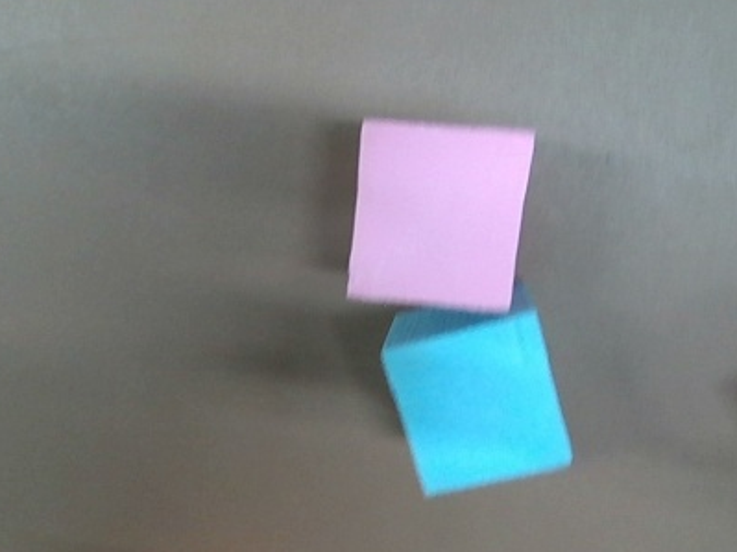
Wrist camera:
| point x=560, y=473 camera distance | 324 mm |
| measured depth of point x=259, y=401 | 339 mm |
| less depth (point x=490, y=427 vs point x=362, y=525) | Point x=490, y=427 |
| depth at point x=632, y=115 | 293 mm |
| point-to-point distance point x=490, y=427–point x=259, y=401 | 124 mm |
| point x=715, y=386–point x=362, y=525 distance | 175 mm |
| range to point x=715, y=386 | 307 mm |
